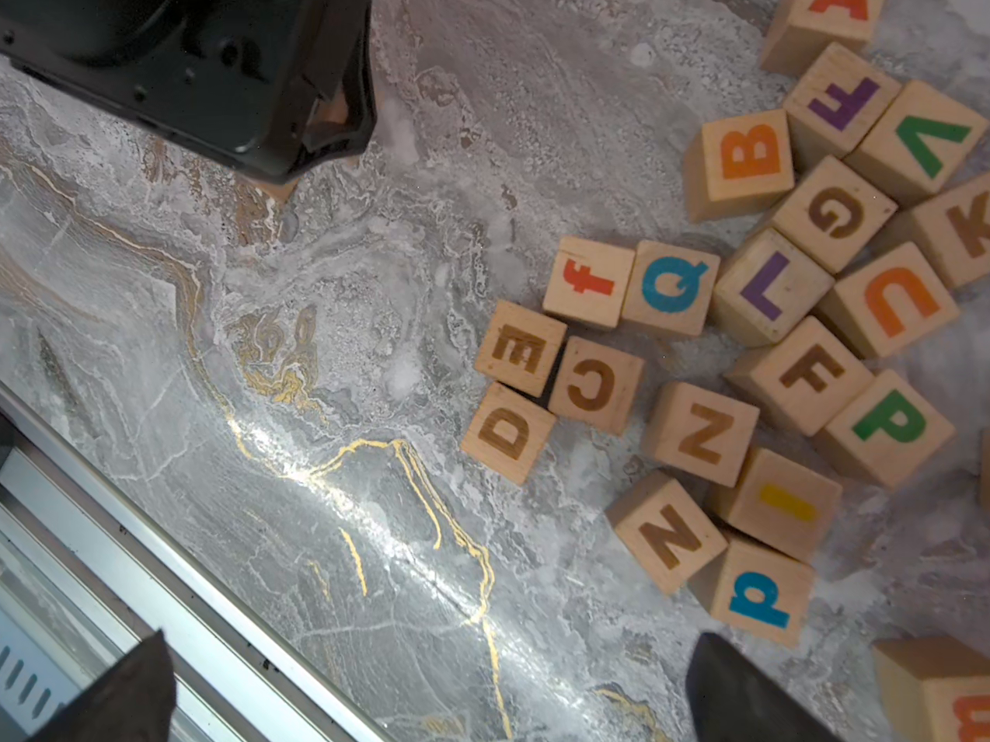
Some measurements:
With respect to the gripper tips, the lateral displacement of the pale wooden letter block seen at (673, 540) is 9 cm right.
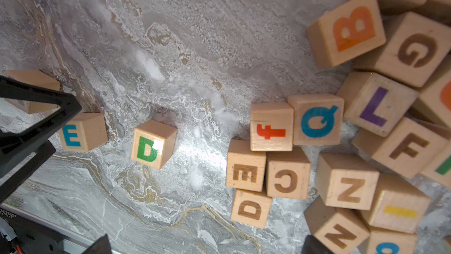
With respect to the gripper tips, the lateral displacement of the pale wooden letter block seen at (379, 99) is 11 cm right.
